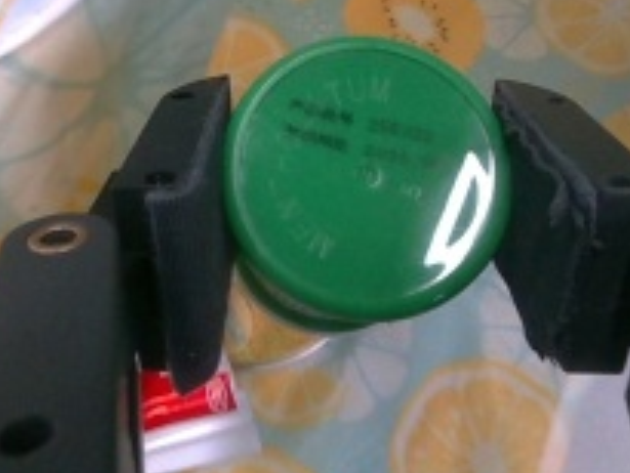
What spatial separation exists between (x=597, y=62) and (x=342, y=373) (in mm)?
128

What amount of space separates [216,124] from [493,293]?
12.8cm

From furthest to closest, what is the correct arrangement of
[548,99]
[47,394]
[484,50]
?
[484,50], [548,99], [47,394]

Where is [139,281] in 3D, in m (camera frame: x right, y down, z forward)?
(-0.021, 0.005, 0.081)

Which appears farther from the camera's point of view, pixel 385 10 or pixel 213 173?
pixel 385 10

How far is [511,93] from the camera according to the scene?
0.10 meters

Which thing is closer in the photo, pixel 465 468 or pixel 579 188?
pixel 579 188

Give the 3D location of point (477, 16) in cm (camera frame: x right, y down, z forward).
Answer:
(5.6, -7.6, 22.6)

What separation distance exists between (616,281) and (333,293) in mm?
35

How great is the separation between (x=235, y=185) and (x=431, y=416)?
5.00 inches

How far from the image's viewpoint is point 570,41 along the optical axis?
0.22 metres

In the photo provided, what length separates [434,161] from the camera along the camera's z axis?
0.08m

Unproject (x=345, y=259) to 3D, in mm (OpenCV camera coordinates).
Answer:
(4, 3, 81)

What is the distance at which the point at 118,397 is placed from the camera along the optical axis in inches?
2.27

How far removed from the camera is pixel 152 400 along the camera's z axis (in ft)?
0.48

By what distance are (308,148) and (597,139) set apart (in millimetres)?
40

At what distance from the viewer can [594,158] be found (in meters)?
0.09

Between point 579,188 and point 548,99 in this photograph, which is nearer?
point 579,188

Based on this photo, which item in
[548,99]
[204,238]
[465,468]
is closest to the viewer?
[204,238]

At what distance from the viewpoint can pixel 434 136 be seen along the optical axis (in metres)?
0.08

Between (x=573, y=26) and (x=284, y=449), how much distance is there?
163 mm

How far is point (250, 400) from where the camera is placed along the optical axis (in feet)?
0.59

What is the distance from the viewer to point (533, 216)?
3.64 inches
